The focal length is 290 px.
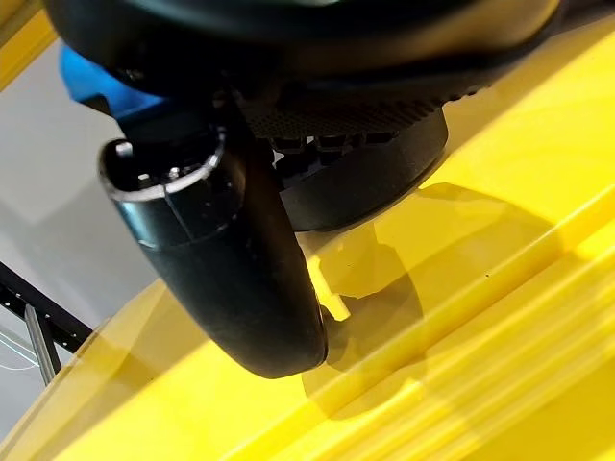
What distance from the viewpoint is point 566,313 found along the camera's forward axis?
0.078 m

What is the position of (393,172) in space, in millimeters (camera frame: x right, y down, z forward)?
(37, -29, 126)

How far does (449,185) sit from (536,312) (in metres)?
0.069

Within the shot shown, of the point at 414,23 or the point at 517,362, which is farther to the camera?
the point at 517,362

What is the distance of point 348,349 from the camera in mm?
91

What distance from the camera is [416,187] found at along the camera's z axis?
139 millimetres

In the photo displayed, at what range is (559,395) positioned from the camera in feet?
0.258

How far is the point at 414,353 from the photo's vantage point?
8.5 centimetres

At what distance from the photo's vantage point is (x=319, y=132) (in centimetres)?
5.9

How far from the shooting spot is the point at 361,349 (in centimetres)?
8.9

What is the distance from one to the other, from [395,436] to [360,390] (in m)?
0.014

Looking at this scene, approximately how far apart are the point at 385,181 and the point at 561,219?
2.43 inches

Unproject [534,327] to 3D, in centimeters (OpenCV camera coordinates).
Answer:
(6.2, 2.4, 7.9)

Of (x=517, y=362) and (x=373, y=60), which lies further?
(x=517, y=362)

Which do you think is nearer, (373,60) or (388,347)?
(373,60)

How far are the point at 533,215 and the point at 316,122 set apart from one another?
0.080 m

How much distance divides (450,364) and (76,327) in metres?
0.797

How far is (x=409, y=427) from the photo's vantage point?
0.260ft

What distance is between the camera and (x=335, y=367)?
0.089 m

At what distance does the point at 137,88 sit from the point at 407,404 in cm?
9.5

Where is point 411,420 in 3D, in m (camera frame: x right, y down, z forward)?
(0.029, 0.050, 0.079)
